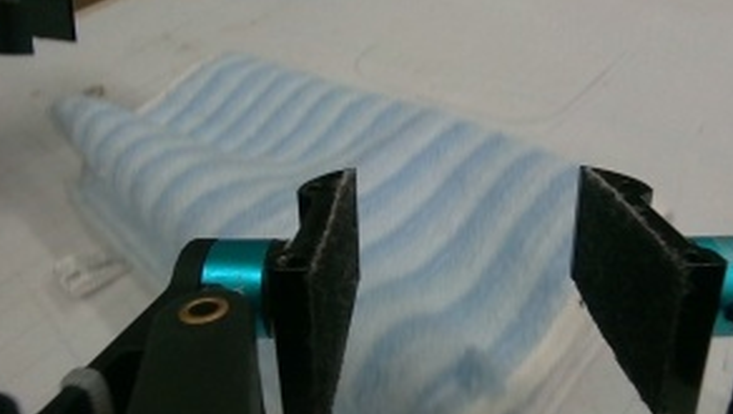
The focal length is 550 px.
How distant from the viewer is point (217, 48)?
40.5 centimetres

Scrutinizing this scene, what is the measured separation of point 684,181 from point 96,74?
0.390m

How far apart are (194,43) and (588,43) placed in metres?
0.285

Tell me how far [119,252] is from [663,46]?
0.957 ft

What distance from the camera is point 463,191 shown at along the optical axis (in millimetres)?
213

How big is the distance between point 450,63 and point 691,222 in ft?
0.553

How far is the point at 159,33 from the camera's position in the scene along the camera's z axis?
44.8 centimetres

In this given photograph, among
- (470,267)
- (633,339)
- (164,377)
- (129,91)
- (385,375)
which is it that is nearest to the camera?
(164,377)

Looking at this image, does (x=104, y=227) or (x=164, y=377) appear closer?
(x=164, y=377)

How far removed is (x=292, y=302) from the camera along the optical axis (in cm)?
7.5

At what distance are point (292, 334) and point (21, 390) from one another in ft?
0.573

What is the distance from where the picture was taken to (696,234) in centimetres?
18.7

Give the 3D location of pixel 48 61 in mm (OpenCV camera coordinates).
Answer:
(-250, -115, 446)

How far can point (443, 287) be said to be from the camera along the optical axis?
0.591 feet

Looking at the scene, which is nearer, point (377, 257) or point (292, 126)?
point (377, 257)

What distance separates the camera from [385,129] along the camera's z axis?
25.5 centimetres

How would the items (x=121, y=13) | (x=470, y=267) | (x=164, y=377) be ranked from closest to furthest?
(x=164, y=377) < (x=470, y=267) < (x=121, y=13)

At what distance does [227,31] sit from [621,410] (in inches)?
15.03

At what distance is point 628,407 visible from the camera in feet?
0.489

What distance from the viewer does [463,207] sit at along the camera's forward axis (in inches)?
8.15

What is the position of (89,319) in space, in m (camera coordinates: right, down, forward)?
(-0.108, 0.044, 0.222)

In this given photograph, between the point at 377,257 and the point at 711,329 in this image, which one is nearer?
the point at 711,329

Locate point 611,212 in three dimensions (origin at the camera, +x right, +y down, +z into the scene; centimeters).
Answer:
(4.1, 0.1, 8.8)
